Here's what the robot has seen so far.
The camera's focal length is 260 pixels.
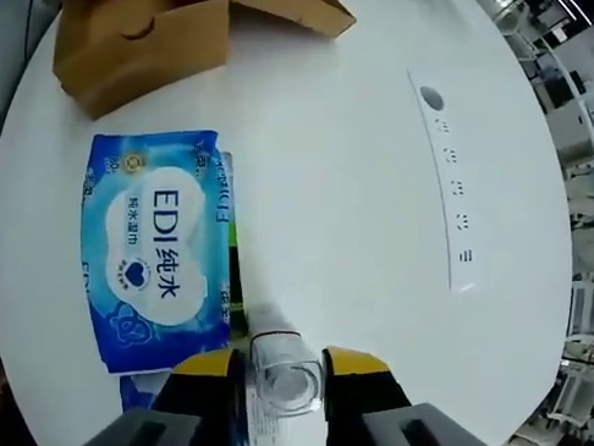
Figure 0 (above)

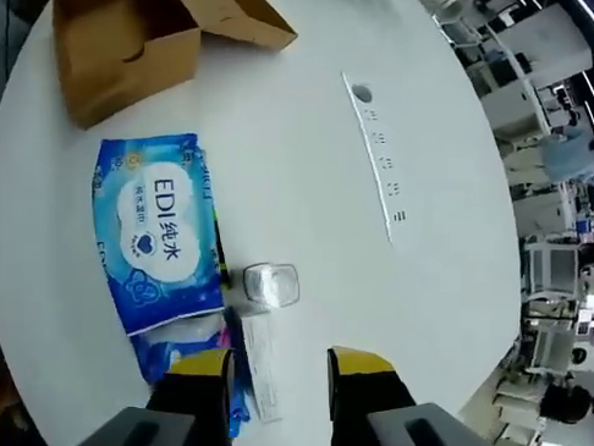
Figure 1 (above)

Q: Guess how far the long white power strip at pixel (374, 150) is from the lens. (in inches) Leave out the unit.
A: 14.5
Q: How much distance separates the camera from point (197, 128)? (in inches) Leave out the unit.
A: 10.6
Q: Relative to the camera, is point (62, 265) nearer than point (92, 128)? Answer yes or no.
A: Yes
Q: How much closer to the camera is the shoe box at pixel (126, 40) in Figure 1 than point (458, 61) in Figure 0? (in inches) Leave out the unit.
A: 7.2
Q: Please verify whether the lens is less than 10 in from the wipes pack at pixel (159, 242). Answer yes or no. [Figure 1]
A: Yes
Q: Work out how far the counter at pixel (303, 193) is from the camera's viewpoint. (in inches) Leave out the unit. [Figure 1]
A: 12.2
